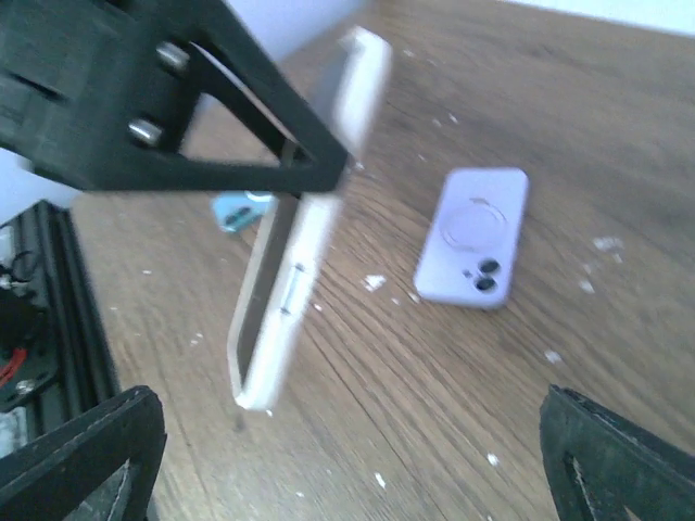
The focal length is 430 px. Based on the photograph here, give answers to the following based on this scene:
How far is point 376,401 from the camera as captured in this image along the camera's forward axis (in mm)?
328

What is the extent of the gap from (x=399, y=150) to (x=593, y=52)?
0.26 metres

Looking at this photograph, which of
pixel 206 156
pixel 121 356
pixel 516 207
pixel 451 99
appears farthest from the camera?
pixel 206 156

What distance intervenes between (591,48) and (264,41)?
53.9 cm

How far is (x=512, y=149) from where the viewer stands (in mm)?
441

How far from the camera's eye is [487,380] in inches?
12.26

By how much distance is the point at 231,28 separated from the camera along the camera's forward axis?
11.7 centimetres

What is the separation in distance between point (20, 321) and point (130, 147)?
48.3 centimetres

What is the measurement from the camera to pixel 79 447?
6.6 cm

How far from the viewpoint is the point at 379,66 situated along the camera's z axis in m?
0.14

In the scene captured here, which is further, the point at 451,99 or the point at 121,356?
the point at 451,99

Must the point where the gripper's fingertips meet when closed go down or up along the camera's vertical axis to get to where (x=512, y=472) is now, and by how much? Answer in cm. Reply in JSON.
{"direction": "down", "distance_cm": 10.3}

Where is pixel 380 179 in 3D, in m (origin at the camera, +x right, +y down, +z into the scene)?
(0.039, -0.091, 0.476)

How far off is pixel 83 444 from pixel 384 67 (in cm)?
13.8

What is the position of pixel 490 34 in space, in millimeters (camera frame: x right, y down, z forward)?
(201, -315, 584)

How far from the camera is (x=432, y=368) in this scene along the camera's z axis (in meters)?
0.33

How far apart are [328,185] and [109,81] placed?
0.229 ft

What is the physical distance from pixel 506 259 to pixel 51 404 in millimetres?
466

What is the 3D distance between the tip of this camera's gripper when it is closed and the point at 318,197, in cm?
7.9

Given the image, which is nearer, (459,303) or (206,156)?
(459,303)

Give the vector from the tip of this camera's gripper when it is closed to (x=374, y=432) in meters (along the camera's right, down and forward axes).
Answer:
(0.020, 0.094, 0.220)

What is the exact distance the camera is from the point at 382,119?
0.54 m

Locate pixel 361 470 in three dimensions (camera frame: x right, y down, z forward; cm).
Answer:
(1.1, 15.0, 30.2)

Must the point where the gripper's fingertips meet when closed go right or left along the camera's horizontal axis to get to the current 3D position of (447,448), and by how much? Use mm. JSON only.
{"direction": "right", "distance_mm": 69}

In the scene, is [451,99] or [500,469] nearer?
[500,469]

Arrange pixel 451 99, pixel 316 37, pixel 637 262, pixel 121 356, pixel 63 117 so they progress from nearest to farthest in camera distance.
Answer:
1. pixel 63 117
2. pixel 637 262
3. pixel 121 356
4. pixel 451 99
5. pixel 316 37

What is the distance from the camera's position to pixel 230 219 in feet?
1.64
